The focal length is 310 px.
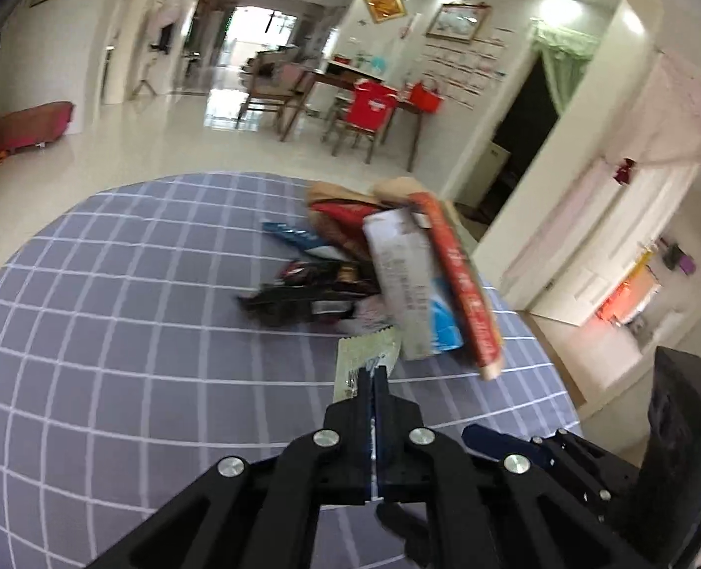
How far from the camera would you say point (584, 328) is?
2037 millimetres

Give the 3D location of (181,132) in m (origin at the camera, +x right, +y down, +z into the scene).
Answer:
(-1.418, -1.271, 2.021)

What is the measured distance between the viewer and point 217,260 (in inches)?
8.65

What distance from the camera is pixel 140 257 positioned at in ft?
0.624

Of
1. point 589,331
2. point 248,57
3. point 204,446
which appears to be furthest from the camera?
point 248,57

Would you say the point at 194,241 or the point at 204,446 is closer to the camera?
the point at 204,446

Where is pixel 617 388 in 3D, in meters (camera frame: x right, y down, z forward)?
(1.274, 0.484, 0.975)

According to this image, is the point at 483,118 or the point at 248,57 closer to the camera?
the point at 483,118

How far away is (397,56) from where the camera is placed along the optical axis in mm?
3153

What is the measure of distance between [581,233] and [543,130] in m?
1.283

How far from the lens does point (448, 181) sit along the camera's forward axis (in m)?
2.539

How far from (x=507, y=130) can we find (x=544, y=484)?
2.910 metres

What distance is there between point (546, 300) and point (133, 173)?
2.706 m

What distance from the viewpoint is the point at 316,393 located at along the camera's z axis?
0.170m

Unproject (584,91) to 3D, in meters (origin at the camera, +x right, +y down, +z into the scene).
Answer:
(1.230, -1.077, 1.020)

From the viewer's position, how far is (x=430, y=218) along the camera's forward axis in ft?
0.633

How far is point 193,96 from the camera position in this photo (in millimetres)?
2978

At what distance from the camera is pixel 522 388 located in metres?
0.231

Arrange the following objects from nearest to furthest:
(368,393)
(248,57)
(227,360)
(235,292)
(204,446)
(368,393) < (204,446) < (227,360) < (235,292) < (248,57)

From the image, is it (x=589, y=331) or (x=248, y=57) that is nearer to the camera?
(x=589, y=331)

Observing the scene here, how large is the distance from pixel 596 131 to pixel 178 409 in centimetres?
180.6

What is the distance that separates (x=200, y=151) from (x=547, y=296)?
2.561m

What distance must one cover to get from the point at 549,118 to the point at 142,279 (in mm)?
2799
